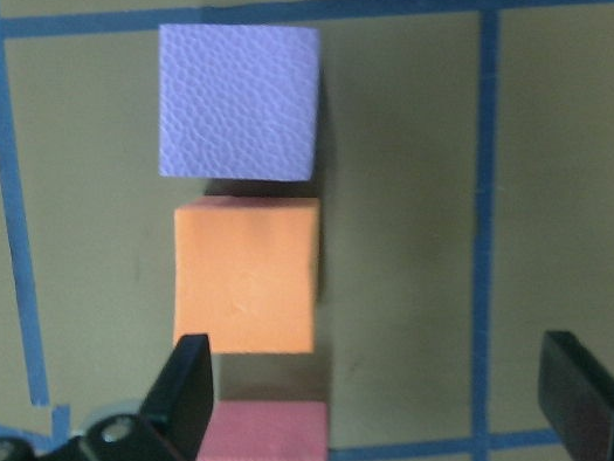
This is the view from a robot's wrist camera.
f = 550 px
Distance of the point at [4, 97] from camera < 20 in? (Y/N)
Y
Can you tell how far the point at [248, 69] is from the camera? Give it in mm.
The camera is 188 mm from the point at [248, 69].
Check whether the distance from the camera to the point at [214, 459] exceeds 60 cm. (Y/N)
N
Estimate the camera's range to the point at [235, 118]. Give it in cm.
About 19.2 cm.
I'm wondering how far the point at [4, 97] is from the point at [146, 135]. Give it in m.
Estimated: 0.069 m.
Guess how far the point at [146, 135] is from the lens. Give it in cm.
Roughly 26.7 cm.
